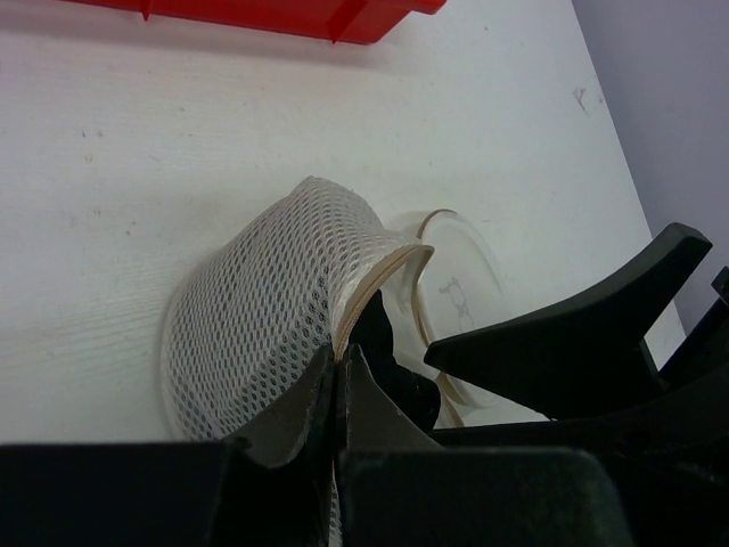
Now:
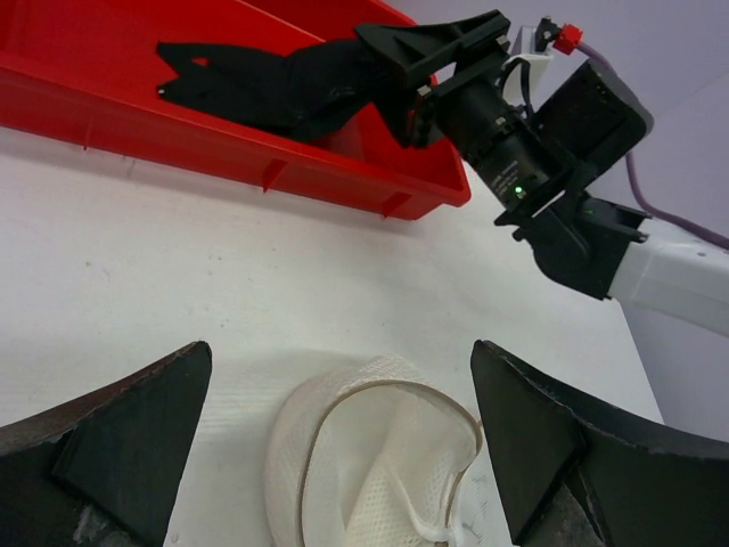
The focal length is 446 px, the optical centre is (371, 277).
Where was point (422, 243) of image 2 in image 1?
[386, 75]
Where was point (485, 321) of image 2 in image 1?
[473, 168]
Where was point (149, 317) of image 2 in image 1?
[7, 240]
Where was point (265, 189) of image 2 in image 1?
[146, 16]
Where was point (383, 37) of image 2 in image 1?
moved
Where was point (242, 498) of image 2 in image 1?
hidden
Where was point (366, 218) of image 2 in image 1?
[307, 47]
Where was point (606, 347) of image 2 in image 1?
[601, 176]
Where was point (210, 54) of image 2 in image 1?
out of view
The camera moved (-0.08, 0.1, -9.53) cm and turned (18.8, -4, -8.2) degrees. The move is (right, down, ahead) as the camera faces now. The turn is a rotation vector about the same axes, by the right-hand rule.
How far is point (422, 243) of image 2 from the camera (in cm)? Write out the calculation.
Same point in image 1: (386, 75)
Lens distortion: small
With the camera's turn undone = (386, 75) rotated by (-18.8, 4, 8.2) degrees = (431, 238)
Disparity in x = 431 - 422 = 9 px, too small to triangulate
Estimated depth ≈ 53.2 cm
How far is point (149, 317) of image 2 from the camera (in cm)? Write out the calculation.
Same point in image 1: (7, 240)
Lens distortion: small
With the camera's turn undone = (7, 240) rotated by (-18.8, 4, 8.2) degrees = (52, 338)
Disparity in x = 52 - 149 = -97 px
Pixels from centre = 52 - 371 = -319 px
Depth = (focal length * move right - pixels from centre * move ahead) / disparity = (446 * (-0.08) - (-319) * (-9.53)) / (-97) = (-35.68 - 3040.07) / (-97) = -3075.75 / (-97) = 31.7 cm
